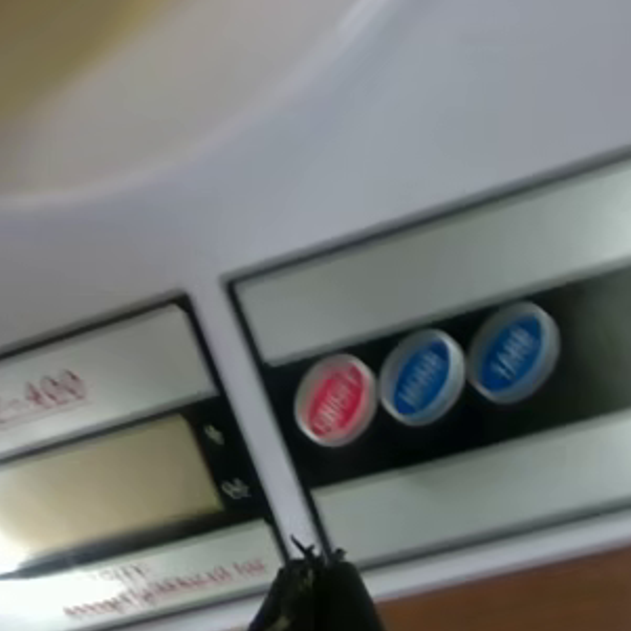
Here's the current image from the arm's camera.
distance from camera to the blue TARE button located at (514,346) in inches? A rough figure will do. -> 4
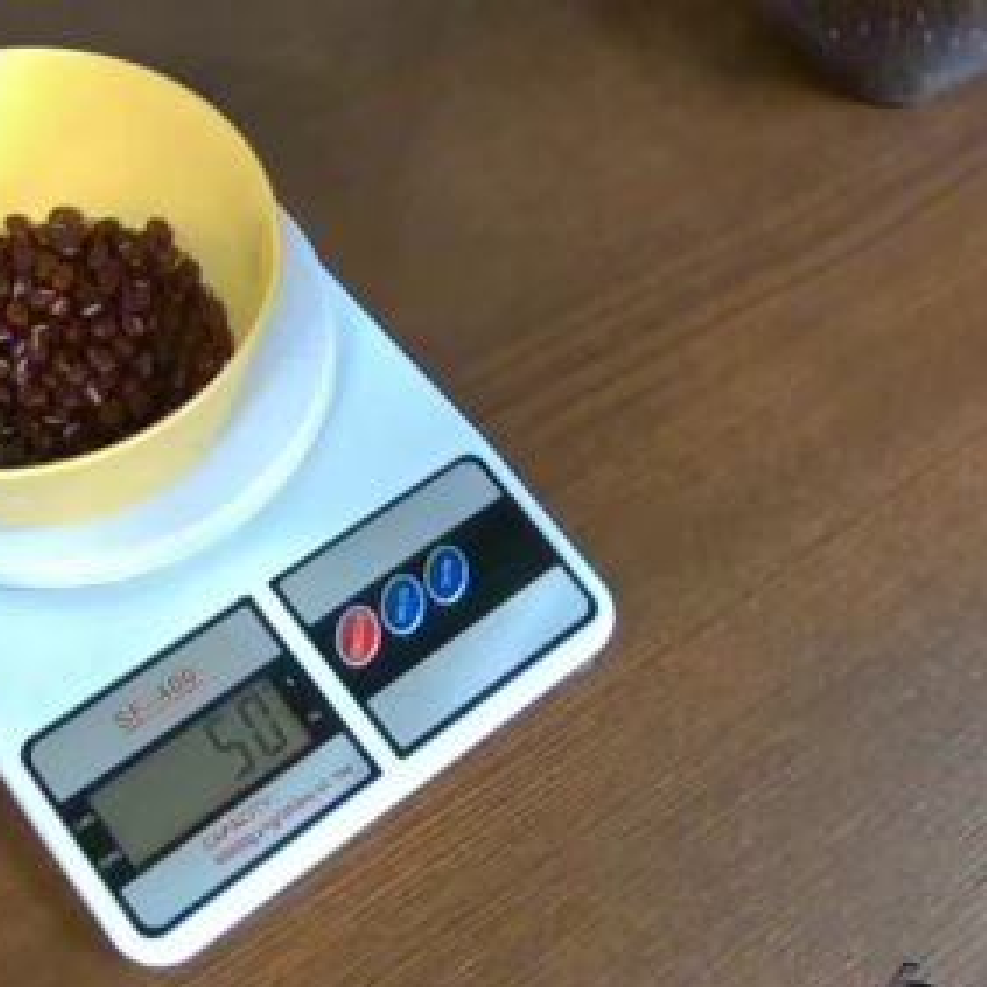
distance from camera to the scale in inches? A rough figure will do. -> 11
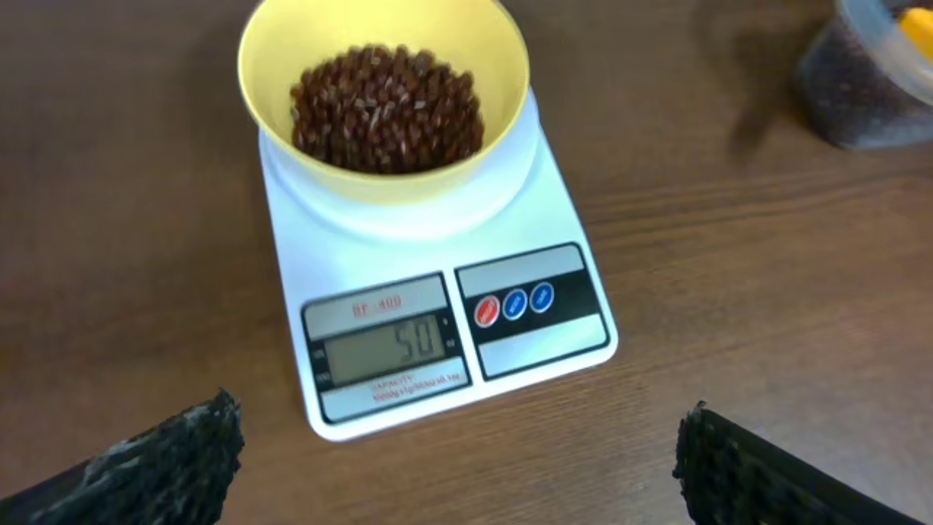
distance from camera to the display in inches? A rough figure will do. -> 9
